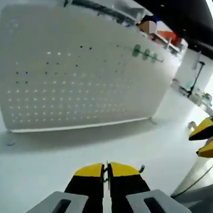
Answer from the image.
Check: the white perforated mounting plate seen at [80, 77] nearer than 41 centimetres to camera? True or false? True
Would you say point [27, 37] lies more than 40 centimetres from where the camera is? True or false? False
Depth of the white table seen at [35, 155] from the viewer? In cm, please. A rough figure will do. Maybe 27 centimetres.
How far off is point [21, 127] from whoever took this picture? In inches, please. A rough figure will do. I'd estimate 12 inches.
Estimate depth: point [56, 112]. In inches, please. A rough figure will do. Its depth is about 14 inches.
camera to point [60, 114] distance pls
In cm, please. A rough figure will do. Maybe 36 centimetres.
